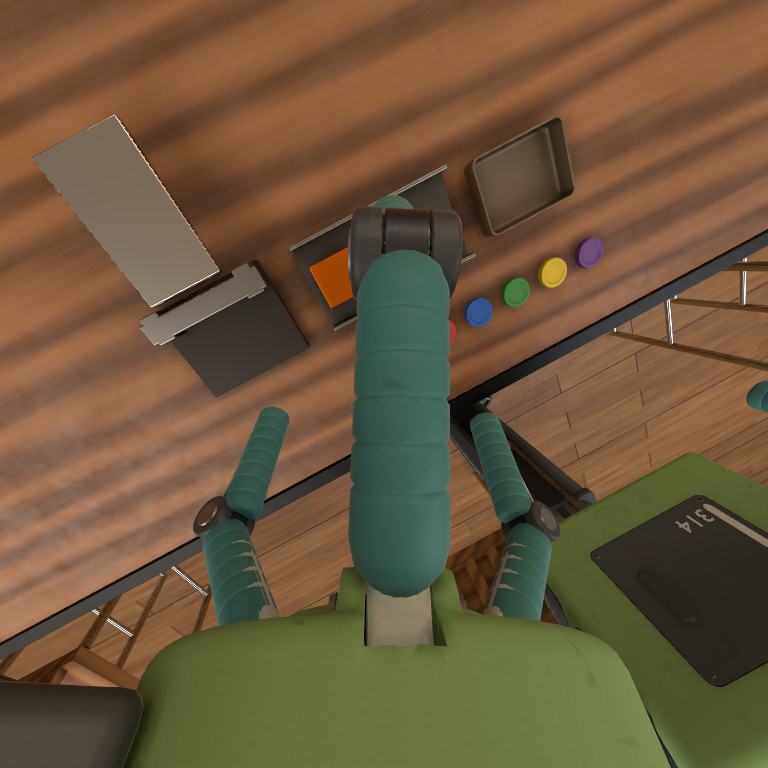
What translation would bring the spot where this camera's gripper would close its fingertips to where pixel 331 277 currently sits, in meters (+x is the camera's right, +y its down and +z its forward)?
(-0.059, -0.114, 0.219)

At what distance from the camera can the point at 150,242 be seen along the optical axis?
0.297 meters

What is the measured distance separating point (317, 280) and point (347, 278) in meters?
0.034

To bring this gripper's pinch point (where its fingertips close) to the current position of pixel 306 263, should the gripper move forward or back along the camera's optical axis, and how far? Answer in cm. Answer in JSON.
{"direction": "forward", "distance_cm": 24.2}

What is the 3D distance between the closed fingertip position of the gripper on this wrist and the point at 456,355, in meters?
0.356

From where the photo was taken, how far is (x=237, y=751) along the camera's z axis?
1.13 inches

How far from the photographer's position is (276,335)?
396mm

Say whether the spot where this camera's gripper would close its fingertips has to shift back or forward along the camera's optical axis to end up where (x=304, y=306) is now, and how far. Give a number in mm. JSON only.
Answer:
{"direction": "forward", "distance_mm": 271}

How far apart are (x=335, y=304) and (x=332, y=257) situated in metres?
0.050

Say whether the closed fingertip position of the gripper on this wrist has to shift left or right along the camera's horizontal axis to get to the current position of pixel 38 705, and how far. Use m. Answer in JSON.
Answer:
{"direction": "left", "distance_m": 0.033}

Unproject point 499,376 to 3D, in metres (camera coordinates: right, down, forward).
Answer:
(0.181, -0.012, 0.489)

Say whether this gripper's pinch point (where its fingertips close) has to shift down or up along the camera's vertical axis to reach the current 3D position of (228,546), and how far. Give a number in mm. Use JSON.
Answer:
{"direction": "down", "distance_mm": 56}

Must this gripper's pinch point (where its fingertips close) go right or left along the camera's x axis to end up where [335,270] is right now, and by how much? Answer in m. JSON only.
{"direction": "left", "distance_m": 0.054}

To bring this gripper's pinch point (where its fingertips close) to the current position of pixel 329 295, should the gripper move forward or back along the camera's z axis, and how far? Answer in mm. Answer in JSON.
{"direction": "forward", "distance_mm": 225}

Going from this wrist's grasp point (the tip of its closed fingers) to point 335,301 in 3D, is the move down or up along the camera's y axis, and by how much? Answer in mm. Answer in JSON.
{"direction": "up", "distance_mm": 89}

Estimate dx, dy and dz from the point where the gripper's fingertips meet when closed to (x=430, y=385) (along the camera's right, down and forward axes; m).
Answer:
(0.006, 0.006, -0.091)

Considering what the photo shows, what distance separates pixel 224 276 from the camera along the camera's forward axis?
363 mm

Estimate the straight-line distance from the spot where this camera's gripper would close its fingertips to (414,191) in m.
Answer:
0.328

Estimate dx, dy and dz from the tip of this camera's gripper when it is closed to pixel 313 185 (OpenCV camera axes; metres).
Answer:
(-0.081, -0.223, 0.228)

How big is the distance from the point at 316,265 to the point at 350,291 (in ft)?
0.150
